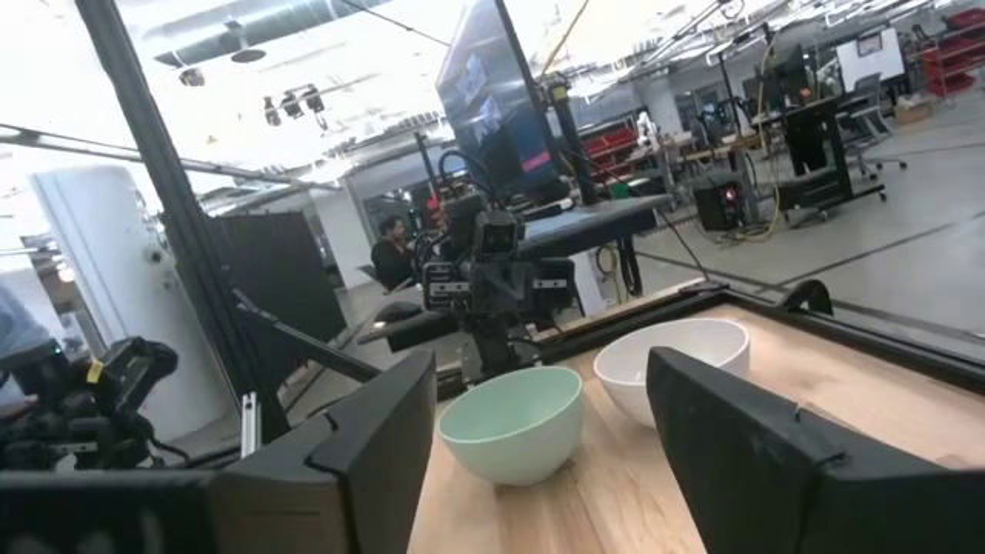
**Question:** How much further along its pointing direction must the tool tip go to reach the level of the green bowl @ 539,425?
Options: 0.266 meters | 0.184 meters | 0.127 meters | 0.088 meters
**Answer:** 0.266 meters

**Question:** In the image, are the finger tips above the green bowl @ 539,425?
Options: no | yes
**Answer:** yes

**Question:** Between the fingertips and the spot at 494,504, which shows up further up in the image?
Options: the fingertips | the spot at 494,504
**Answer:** the fingertips

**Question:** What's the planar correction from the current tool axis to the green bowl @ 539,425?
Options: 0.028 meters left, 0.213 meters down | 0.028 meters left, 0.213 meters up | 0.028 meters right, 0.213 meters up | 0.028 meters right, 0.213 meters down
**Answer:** 0.028 meters right, 0.213 meters down

